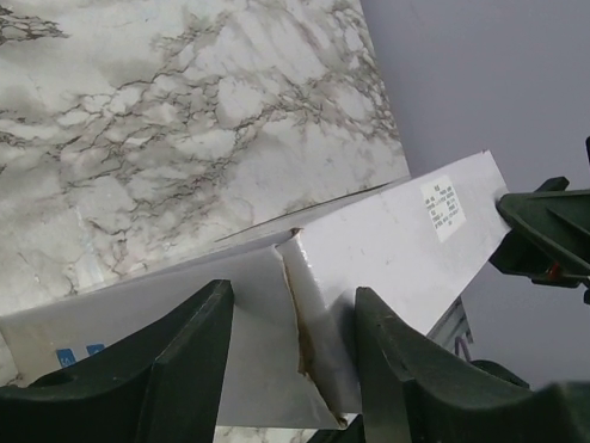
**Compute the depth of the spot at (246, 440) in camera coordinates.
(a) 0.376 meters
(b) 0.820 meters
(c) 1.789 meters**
a

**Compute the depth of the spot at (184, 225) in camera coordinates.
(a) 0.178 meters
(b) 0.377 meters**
b

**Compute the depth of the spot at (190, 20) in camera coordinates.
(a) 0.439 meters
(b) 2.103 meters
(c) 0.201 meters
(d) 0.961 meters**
a

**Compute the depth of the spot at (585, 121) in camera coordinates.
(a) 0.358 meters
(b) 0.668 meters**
b

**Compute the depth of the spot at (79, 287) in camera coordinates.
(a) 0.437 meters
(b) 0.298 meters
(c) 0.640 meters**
b

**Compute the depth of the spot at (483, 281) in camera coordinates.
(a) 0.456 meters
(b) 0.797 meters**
b

